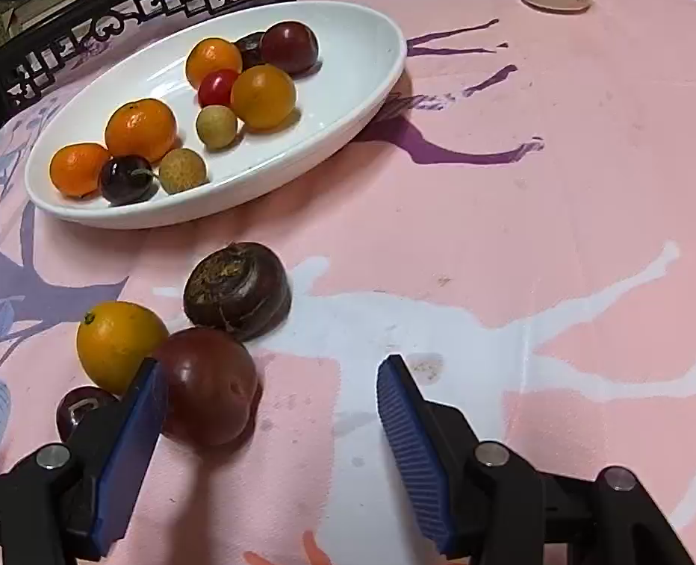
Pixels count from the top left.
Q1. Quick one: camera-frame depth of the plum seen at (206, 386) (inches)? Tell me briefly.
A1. About 5.1 inches from the camera.

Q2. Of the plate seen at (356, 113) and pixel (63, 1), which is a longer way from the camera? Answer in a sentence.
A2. Pixel (63, 1) is further away.

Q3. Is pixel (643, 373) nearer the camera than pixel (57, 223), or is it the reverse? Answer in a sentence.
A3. Pixel (643, 373) is closer to the camera.

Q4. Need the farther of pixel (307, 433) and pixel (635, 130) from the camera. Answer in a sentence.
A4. That's pixel (635, 130).

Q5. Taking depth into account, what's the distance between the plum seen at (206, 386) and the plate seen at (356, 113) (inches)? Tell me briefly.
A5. About 5.1 inches apart.

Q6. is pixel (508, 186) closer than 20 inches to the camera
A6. yep

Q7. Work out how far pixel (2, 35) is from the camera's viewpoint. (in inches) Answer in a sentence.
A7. I'd say 40.7 inches.

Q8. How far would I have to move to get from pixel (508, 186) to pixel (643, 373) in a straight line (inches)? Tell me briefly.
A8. ~4.0 inches

